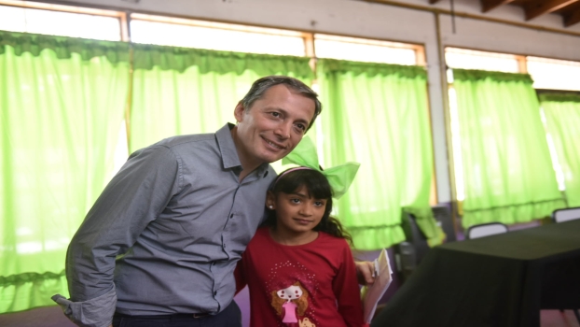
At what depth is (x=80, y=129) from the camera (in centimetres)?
249

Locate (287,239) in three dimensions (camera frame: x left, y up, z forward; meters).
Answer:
(0.01, -0.27, 1.52)

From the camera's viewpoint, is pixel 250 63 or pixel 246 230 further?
pixel 250 63

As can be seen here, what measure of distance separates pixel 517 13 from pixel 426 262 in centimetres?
436

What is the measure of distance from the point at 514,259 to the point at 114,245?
0.89 meters

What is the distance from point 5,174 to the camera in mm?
2314

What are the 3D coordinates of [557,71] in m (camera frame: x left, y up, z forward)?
(-3.08, 1.06, 4.89)

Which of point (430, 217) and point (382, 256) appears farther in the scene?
point (430, 217)

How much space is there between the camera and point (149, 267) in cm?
112

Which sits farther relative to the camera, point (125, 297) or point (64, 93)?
point (64, 93)

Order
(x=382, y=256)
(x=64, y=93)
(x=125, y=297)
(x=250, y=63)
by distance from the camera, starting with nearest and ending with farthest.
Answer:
(x=125, y=297), (x=382, y=256), (x=64, y=93), (x=250, y=63)

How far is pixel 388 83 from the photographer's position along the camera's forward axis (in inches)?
140

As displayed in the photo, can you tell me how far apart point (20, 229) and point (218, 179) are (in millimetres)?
1769

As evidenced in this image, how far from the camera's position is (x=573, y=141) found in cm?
463

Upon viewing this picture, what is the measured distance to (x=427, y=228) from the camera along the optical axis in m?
3.46

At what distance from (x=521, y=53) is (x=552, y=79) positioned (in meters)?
0.66

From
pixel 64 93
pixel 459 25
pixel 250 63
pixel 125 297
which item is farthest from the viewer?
pixel 459 25

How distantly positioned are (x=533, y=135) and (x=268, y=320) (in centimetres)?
394

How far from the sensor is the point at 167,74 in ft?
8.87

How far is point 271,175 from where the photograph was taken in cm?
146

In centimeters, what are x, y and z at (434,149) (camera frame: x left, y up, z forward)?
(-130, 12, 383)

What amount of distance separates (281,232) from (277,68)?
1.76m

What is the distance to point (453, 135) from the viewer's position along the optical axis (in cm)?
396
